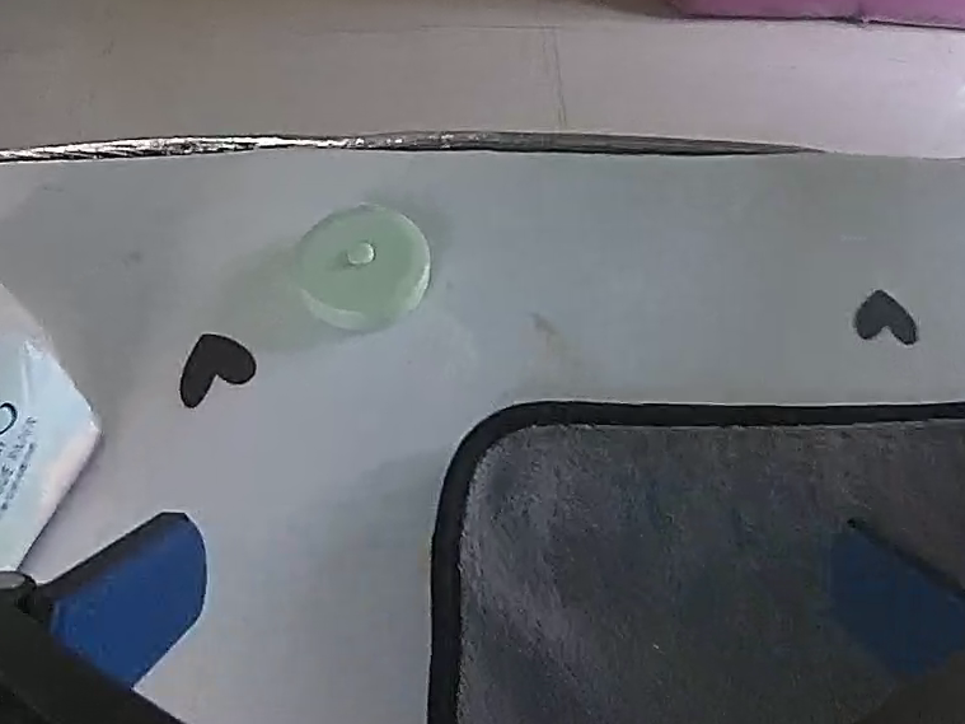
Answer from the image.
1. What would you say the width of the small round lid seen at column 362, row 265 is, in inches?
Width-wise, the small round lid seen at column 362, row 265 comes in at 2.0 inches.
